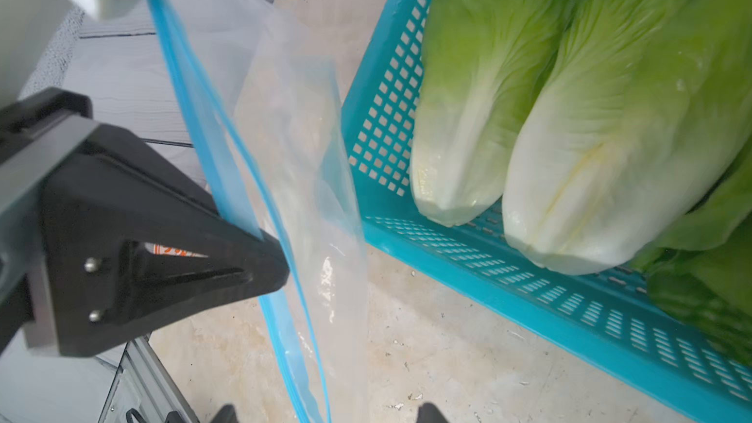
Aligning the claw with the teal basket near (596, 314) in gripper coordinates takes 14.4 centimetres to the right and 3.2 centimetres down.
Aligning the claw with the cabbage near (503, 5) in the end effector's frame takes 10.5 centimetres to the right and 11.1 centimetres up.
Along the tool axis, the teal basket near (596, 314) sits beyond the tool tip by 7.7 centimetres.
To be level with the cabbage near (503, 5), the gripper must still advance 17.5 centimetres.
